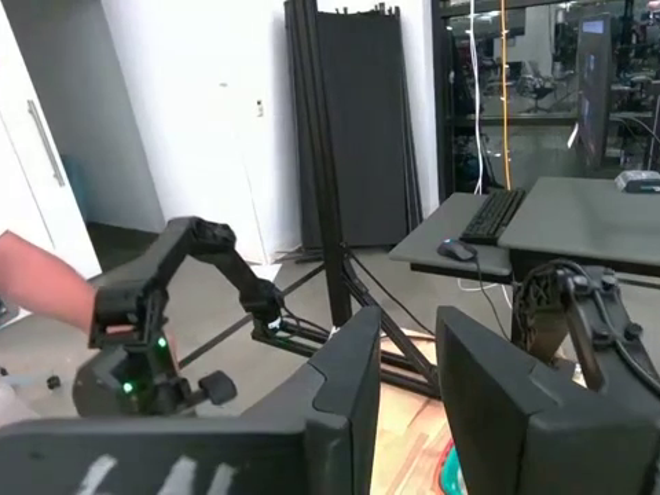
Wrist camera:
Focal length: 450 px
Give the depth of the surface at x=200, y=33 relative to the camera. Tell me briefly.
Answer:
It's 3.06 m away.
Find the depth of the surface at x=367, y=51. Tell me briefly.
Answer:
3.34 m, roughly.
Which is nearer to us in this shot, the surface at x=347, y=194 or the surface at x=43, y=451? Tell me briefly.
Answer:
The nearer one is the surface at x=43, y=451.
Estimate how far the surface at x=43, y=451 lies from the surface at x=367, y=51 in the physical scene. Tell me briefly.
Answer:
The distance is about 3.64 m.
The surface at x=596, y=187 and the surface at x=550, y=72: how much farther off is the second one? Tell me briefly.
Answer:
About 1.93 m.
